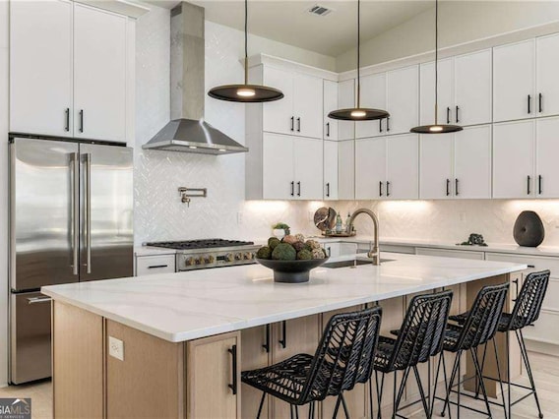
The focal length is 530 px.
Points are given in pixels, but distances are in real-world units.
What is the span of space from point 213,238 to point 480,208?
115 inches

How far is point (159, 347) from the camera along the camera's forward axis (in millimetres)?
1990

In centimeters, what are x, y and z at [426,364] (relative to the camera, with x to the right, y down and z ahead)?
(98, 103, 354)

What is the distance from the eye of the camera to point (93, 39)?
429 cm

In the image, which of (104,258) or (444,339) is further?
(104,258)

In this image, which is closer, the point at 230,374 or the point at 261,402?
the point at 230,374

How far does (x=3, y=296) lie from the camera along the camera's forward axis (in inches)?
153

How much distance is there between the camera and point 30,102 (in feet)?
13.0

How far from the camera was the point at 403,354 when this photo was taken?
2.61m

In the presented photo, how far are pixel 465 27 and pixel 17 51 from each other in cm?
448

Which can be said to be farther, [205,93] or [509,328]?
[205,93]

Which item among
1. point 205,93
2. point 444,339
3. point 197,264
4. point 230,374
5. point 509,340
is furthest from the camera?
point 205,93

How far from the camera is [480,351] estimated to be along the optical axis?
3.87 metres

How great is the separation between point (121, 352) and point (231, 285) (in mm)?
746

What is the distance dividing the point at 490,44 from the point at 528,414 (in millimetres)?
3519

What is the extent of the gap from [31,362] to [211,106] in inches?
122

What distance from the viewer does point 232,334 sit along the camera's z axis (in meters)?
2.02

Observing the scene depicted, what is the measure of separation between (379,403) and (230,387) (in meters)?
0.91

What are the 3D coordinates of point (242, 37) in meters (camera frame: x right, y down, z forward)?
(-0.42, -1.94, 6.03)

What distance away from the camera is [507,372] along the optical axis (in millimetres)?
3740

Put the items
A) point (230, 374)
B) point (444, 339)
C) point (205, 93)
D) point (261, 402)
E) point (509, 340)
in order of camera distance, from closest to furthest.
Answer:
point (230, 374)
point (261, 402)
point (444, 339)
point (509, 340)
point (205, 93)

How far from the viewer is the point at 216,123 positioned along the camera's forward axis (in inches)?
229

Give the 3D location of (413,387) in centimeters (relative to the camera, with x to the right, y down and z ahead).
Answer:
(87, 115, 346)
